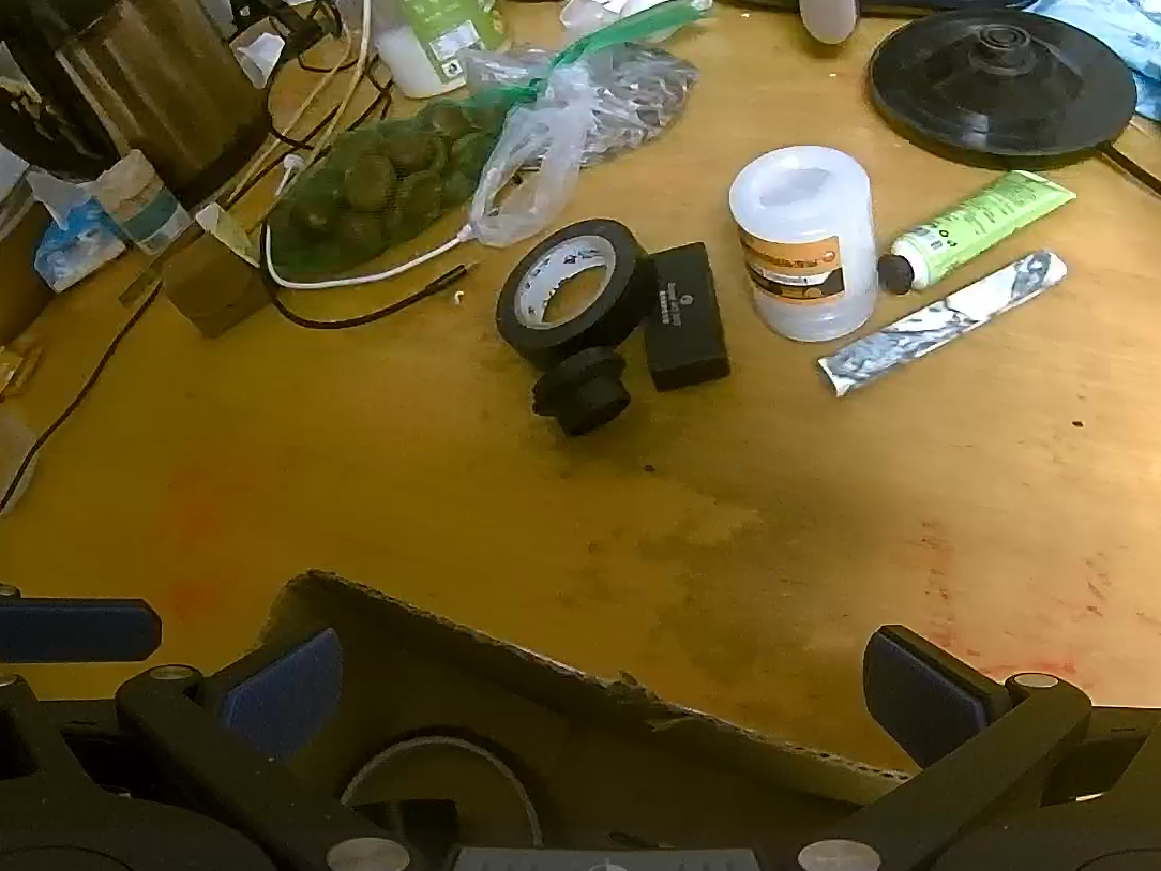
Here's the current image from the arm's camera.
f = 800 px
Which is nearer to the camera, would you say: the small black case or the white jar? The white jar is closer.
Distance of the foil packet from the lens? About 0.301m from the camera.
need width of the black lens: About 0.038m, judging by the image.
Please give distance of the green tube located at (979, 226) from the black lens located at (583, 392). ~0.183m
